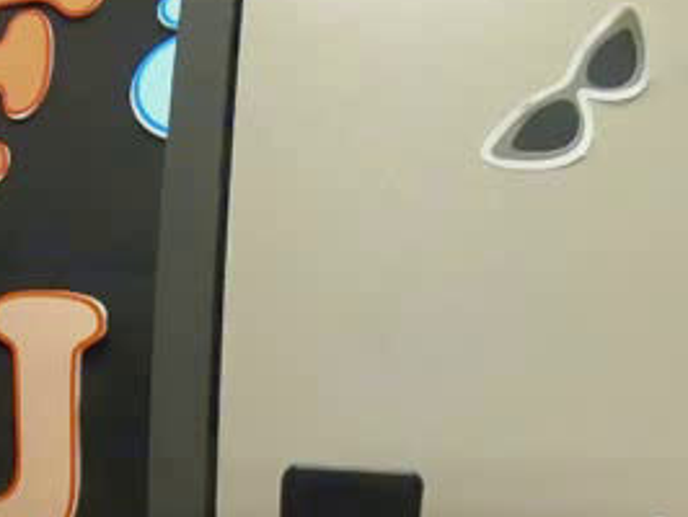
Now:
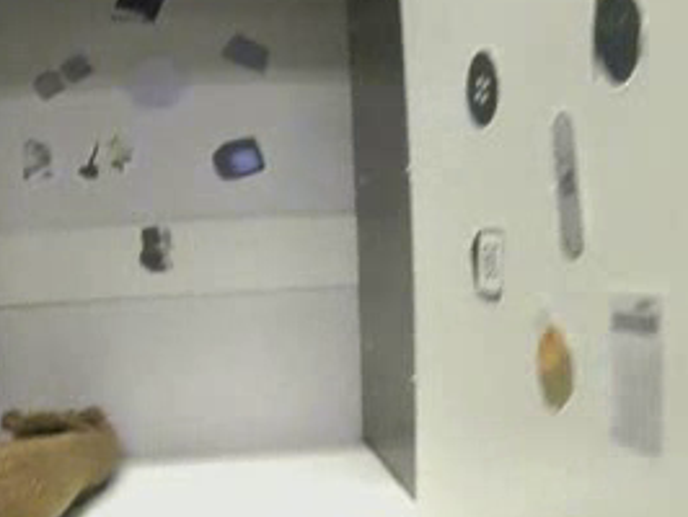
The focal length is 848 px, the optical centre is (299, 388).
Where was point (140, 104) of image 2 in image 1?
hidden
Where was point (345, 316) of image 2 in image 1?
out of view
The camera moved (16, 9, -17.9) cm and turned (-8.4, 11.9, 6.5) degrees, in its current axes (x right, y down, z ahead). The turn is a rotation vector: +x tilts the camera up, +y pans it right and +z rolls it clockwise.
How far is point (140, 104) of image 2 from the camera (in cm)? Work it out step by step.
Match in image 1: hidden, so can't triangulate
Estimated depth ≈ 72.1 cm
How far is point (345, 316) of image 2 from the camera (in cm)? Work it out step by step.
Match in image 1: out of view, so can't triangulate
Estimated depth ≈ 77.7 cm
